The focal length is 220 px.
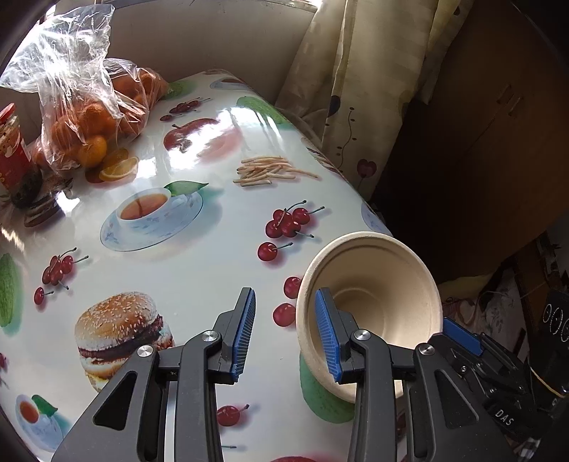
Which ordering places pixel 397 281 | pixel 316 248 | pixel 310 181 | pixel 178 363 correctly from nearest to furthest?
pixel 178 363
pixel 397 281
pixel 316 248
pixel 310 181

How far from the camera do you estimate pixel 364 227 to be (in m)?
0.231

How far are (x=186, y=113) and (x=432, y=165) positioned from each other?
77.7 cm

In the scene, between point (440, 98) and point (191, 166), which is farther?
point (440, 98)

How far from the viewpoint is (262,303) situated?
17.2cm

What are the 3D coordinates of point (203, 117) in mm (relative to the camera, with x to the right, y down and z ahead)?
(-114, -175, 265)

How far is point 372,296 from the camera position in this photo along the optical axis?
7.47 inches

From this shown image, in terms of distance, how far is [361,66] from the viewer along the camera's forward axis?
269 millimetres

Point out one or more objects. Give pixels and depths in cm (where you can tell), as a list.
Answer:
- red-lidded jar (12, 153)
- beige paper bowl (377, 302): 18.8 cm
- patterned curtain (356, 89): 30.3 cm
- table (199, 270): 17.1 cm

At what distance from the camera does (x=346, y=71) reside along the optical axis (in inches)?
11.15

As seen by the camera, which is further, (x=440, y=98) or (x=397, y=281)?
(x=440, y=98)

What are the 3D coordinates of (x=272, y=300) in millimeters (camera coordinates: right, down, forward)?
(-9, 51, 175)

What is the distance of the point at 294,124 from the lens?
0.521 m

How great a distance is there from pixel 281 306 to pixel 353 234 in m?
0.082

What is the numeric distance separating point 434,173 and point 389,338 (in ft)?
2.379

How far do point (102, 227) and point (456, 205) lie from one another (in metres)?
0.927

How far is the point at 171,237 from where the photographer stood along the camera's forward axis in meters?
0.177

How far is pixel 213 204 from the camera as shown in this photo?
0.204m
